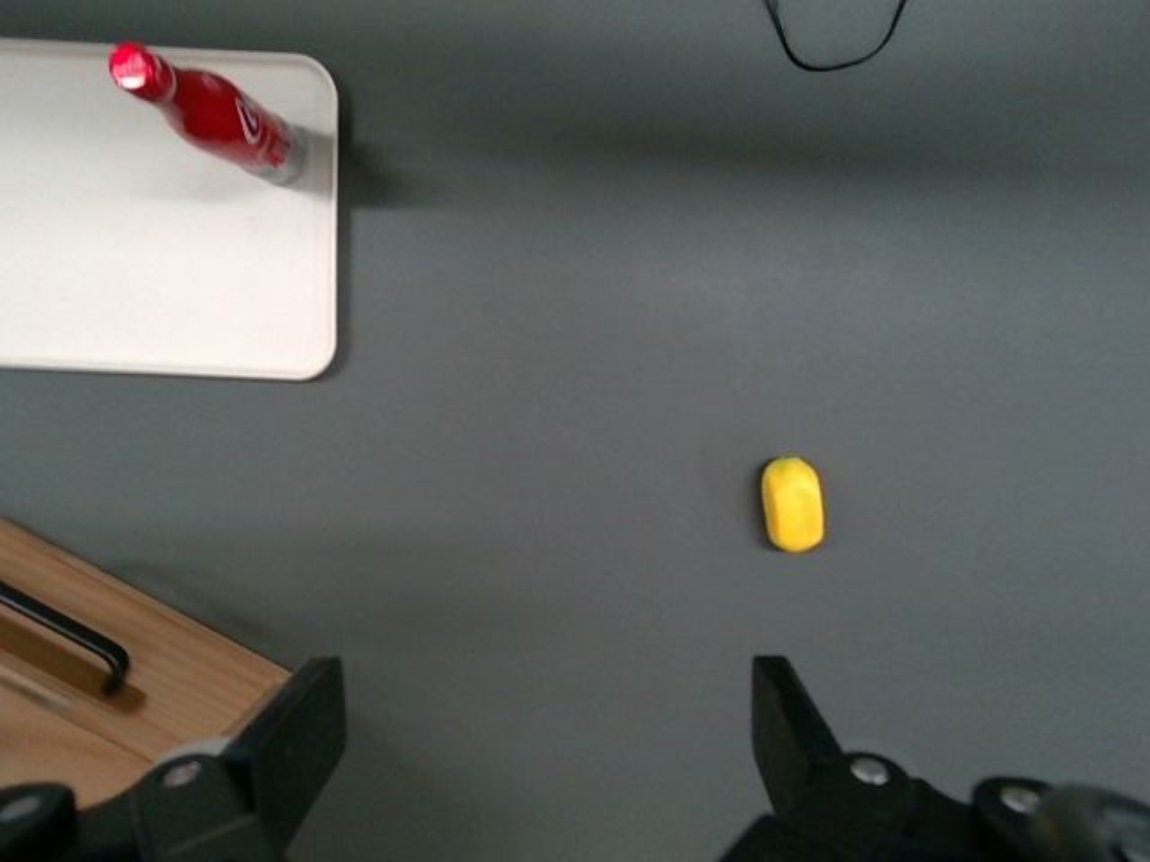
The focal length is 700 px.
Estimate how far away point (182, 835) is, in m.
0.079
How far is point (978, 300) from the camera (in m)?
0.588
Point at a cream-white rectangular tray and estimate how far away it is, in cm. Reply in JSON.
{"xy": [153, 259], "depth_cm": 59.1}
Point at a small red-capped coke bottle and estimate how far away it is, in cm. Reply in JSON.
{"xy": [209, 112], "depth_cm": 44.9}
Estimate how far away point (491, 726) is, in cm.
63.3
